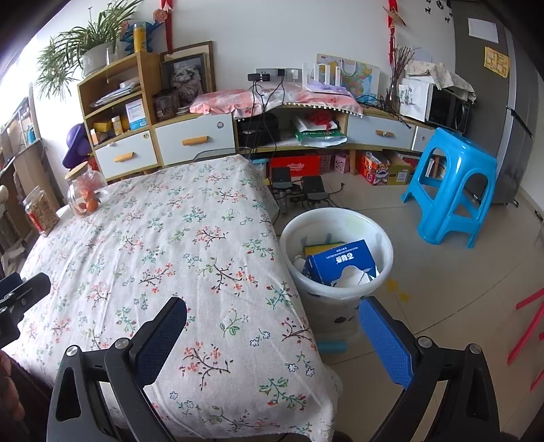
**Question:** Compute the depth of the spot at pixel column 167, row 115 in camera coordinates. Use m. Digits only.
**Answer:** 0.781

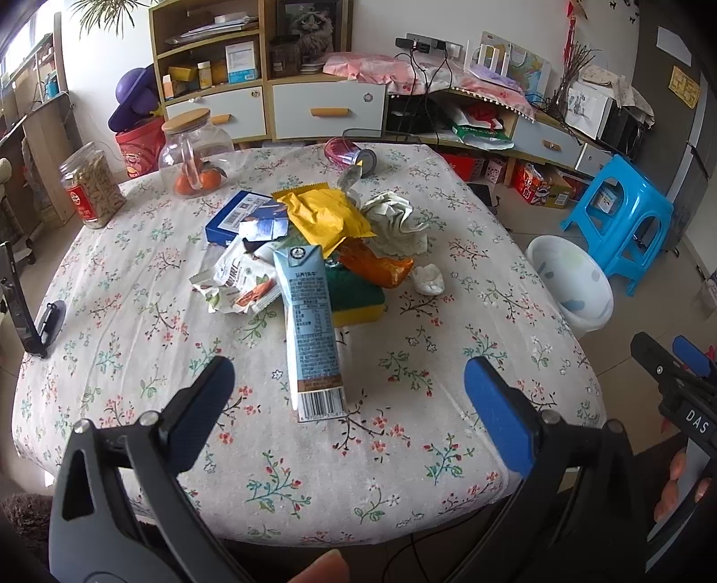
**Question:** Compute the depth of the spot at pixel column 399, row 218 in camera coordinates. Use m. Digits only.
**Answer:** 0.284

